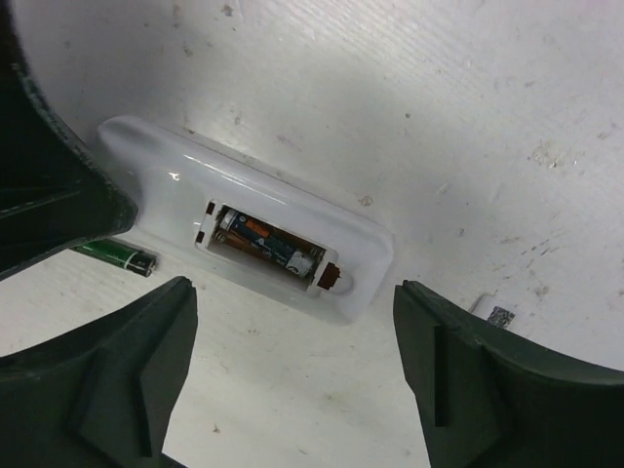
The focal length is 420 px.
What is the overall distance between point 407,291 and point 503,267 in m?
0.078

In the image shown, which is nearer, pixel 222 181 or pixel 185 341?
pixel 185 341

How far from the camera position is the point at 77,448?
0.071 meters

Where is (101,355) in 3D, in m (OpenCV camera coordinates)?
(-0.040, 0.023, 0.080)

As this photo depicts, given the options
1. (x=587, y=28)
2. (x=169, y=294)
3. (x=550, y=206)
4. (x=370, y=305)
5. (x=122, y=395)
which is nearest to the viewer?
(x=122, y=395)

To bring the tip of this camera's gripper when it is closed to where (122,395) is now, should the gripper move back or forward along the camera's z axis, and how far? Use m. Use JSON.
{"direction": "back", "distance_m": 0.060}

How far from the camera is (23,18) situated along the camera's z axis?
0.169 m

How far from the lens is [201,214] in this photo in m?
0.169

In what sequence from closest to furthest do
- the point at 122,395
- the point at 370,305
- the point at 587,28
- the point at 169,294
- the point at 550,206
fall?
the point at 122,395, the point at 169,294, the point at 587,28, the point at 550,206, the point at 370,305

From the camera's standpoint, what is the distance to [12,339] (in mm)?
227

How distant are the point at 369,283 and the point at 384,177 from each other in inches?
1.78

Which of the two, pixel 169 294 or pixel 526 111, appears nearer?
pixel 169 294

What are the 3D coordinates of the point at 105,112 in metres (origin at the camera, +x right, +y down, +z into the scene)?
(-0.089, -0.052, 0.180)

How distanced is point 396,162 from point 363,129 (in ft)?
0.065

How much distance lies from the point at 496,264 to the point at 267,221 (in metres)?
0.104

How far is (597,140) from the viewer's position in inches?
6.67

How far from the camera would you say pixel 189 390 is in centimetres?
22.9

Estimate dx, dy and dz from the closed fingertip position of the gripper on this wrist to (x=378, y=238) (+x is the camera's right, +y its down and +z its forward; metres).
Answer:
(0.034, -0.016, 0.032)

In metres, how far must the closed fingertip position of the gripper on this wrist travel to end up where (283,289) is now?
0.030

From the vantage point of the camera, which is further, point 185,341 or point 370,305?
point 370,305

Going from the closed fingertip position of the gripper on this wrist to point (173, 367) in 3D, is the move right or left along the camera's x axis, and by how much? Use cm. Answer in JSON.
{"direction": "left", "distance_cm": 3.5}

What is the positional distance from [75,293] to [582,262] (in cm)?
24.2

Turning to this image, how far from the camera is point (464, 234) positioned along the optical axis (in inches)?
7.36

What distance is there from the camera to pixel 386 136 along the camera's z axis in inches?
6.88

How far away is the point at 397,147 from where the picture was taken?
0.176 meters

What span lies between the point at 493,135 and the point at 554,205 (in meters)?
0.041

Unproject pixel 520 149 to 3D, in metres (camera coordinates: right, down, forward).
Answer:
(0.085, -0.034, 0.173)
